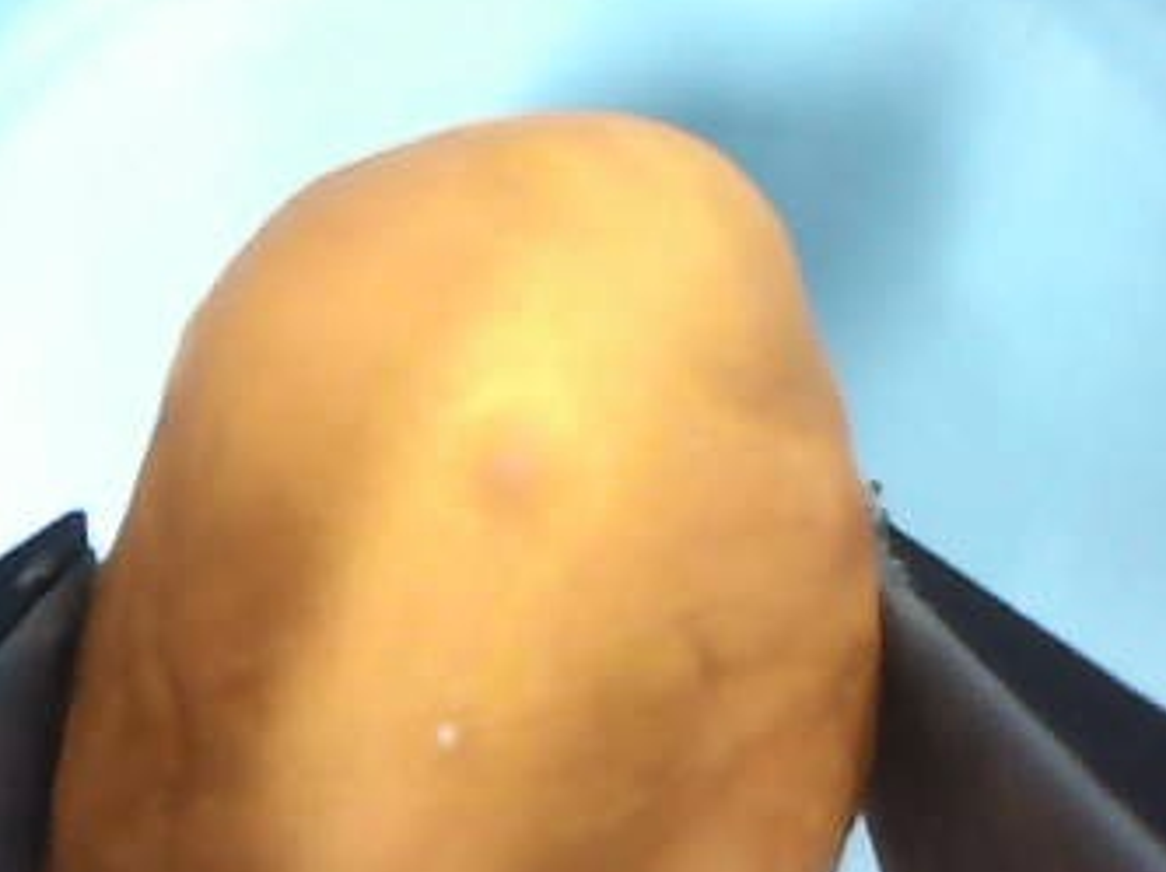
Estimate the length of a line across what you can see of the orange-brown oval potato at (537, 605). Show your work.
True size ~ 5.3 cm
Endpoints: (92, 605), (877, 605)
Size in the image = 877 - 92 = 785 px
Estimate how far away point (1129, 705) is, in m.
0.099
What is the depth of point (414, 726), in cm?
8.6
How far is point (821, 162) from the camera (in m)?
0.167
